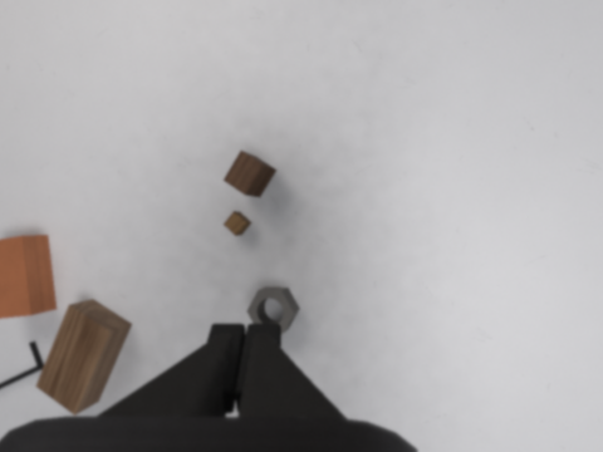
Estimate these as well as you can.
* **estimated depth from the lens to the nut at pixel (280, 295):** 0.37 m
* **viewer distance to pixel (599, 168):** 0.32 m
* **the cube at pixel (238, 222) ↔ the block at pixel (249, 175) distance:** 0.05 m
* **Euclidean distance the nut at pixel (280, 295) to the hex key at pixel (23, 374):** 0.32 m
